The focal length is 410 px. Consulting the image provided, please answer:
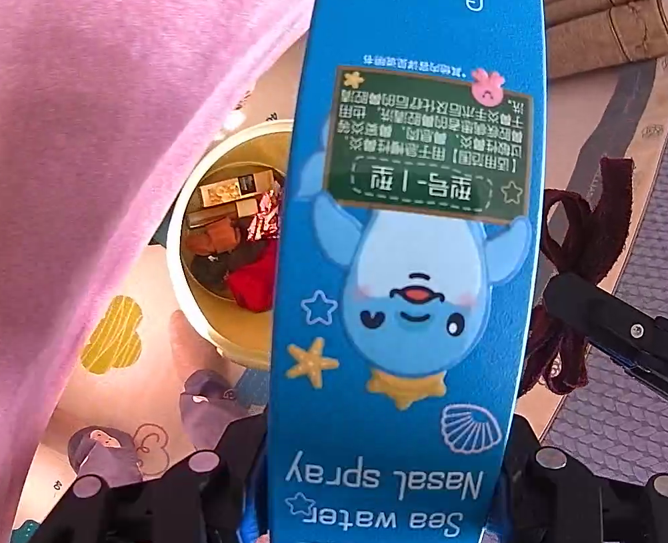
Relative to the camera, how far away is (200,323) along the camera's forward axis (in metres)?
0.43

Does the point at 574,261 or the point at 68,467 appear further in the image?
the point at 68,467

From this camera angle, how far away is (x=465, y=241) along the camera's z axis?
6.8cm

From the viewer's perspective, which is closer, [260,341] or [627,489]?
[627,489]

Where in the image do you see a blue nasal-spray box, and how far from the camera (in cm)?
(409, 263), 6.8 cm

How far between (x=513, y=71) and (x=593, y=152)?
600 millimetres

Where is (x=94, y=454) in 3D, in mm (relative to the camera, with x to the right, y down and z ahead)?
(-412, 300, 555)

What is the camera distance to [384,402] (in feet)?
0.23

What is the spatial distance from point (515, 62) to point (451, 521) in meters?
0.09

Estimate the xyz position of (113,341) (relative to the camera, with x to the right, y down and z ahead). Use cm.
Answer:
(-38.6, 11.7, 63.1)

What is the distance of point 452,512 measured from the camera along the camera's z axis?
0.07 m

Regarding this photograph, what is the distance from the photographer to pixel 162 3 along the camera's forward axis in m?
0.15

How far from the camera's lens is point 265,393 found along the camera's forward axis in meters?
0.77

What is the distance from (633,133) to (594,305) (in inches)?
21.05

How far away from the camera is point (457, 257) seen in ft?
0.22

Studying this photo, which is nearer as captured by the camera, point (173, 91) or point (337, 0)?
point (337, 0)

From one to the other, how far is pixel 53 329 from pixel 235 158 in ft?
1.65

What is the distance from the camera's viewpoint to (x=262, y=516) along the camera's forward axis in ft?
0.24
